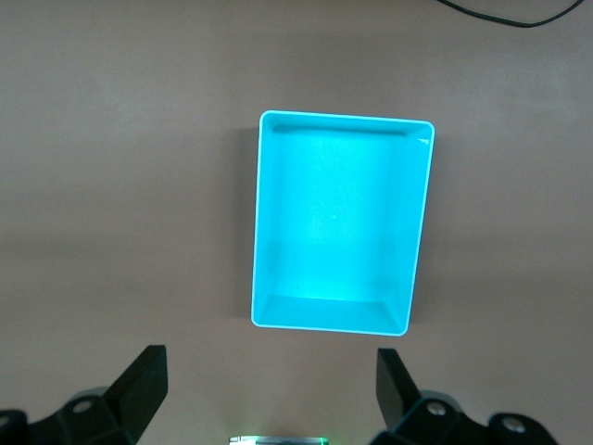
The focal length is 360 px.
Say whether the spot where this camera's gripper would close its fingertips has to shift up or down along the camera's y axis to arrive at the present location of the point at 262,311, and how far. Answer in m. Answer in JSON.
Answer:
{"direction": "down", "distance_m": 0.084}

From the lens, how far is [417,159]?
0.542 metres

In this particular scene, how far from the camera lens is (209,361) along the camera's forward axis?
67.8 cm

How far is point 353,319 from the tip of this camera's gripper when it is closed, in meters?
0.443

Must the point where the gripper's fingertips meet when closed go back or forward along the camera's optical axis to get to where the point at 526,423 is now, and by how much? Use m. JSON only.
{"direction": "back", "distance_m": 0.069}

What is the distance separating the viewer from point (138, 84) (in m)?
0.583

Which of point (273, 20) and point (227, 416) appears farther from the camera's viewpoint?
point (227, 416)

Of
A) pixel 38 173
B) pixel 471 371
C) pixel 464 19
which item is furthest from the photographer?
pixel 471 371

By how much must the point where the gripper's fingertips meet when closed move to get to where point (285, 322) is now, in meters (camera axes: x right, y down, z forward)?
(-0.009, 0.094, 0.398)

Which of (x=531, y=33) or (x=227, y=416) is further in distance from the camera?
(x=227, y=416)

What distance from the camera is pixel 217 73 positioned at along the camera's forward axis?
0.578 metres

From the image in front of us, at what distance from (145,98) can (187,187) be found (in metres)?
0.160

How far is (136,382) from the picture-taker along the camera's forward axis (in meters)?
0.122

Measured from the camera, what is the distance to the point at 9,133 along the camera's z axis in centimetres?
60.3

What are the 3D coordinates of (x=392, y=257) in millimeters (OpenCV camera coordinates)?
(163, 58, 624)

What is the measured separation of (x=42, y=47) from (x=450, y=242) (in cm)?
75.3

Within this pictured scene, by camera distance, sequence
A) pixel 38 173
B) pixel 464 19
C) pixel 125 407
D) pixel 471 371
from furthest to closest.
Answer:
pixel 471 371 → pixel 38 173 → pixel 464 19 → pixel 125 407

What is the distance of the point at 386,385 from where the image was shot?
0.426ft

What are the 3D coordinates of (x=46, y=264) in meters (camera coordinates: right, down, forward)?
(-0.459, 0.074, 0.647)

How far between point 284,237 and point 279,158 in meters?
0.137

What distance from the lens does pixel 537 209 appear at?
61.0 cm

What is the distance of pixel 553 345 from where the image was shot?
658 mm

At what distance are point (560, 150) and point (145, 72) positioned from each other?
0.695 m

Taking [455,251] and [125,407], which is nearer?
[125,407]

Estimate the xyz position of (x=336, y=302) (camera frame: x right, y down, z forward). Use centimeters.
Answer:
(6.7, 13.9, 63.6)

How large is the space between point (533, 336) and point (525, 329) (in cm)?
2.1

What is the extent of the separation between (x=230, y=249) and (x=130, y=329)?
25.0 centimetres
